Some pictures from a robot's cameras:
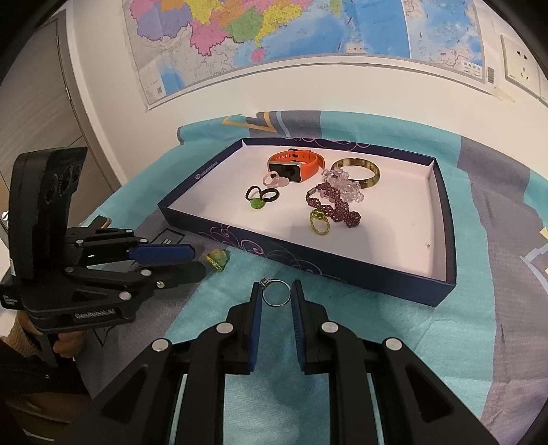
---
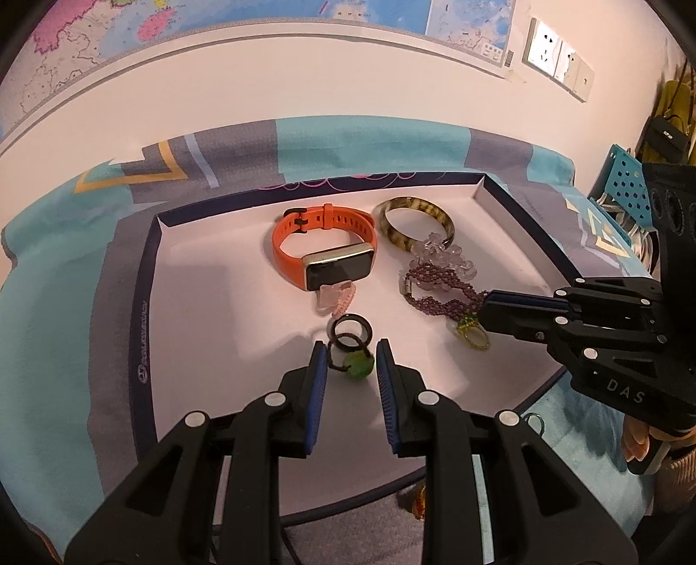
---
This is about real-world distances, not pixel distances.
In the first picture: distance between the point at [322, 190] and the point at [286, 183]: 0.049 m
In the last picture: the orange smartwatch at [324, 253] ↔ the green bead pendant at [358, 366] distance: 0.062 m
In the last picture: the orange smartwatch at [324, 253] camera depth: 0.143 m
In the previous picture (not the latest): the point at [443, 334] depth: 0.098 m
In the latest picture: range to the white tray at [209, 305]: 0.142 m
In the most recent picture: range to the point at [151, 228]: 0.137 m
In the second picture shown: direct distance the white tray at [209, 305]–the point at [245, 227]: 0.065 m
